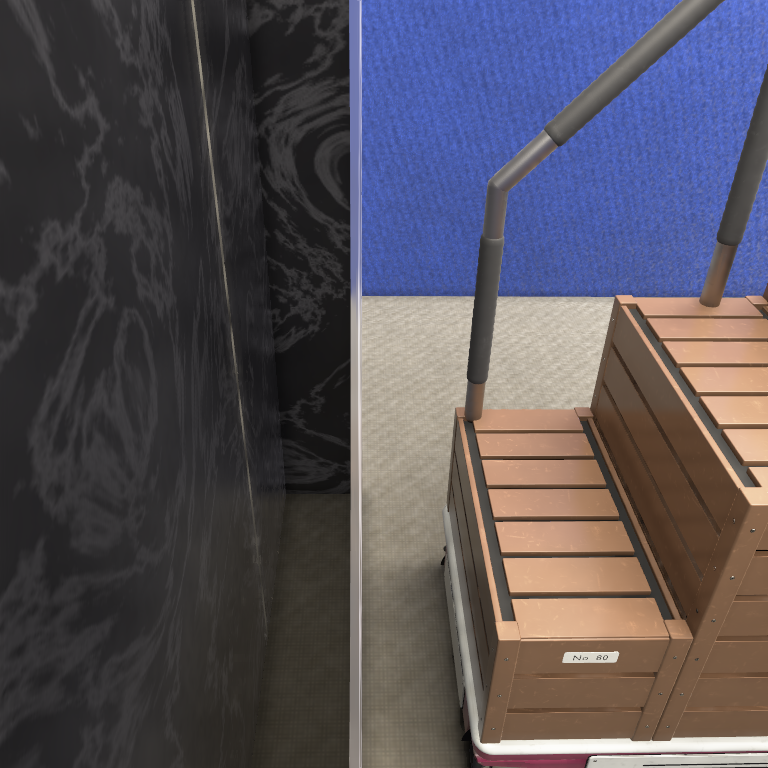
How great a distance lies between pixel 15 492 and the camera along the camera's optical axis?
37.0cm

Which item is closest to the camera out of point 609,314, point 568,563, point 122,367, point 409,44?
point 122,367

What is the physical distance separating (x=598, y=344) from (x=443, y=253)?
60.8cm

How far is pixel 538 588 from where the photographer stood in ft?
3.16

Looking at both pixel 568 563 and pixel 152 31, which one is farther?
pixel 568 563

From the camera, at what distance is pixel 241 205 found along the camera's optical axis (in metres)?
1.06

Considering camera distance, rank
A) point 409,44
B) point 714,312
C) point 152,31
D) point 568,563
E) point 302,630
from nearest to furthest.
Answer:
point 152,31 < point 568,563 < point 714,312 < point 302,630 < point 409,44

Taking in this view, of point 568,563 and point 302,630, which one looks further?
point 302,630

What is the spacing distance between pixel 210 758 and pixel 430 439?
1.11 meters

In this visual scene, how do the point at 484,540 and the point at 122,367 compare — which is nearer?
the point at 122,367

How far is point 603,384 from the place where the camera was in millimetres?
1250

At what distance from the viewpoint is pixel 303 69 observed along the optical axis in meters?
1.16

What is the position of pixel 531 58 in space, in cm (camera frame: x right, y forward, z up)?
(43.9, 211.8, 97.0)

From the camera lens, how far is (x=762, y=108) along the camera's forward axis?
0.99 meters

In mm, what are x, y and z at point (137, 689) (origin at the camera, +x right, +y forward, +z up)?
(-198, 570, -245)

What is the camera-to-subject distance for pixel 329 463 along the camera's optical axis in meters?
1.64

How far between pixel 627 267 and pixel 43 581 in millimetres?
2411

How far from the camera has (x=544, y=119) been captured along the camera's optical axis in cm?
221.8

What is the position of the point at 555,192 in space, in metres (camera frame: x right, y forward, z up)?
(0.567, 2.349, 0.633)

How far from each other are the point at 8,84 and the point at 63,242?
0.311 ft

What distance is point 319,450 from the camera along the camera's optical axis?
1.61 meters

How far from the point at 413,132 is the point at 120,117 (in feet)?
5.98

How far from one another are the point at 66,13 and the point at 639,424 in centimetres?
91.9
